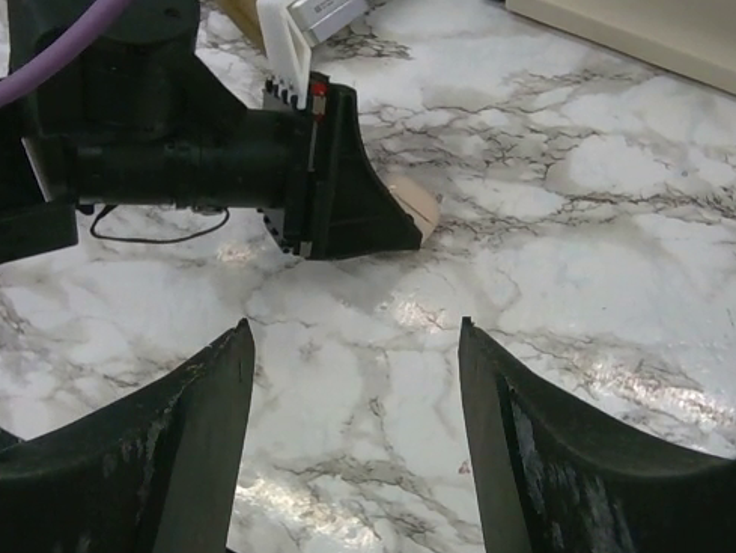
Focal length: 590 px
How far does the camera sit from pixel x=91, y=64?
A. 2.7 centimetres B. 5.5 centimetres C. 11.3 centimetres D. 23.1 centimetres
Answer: D. 23.1 centimetres
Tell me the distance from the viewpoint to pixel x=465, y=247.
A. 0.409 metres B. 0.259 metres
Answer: A. 0.409 metres
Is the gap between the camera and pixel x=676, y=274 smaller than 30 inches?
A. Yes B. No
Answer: A. Yes
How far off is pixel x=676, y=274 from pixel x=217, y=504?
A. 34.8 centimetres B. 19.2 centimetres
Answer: A. 34.8 centimetres
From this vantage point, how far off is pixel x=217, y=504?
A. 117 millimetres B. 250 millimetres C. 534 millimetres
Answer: A. 117 millimetres
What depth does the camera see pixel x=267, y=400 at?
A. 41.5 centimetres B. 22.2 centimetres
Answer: A. 41.5 centimetres
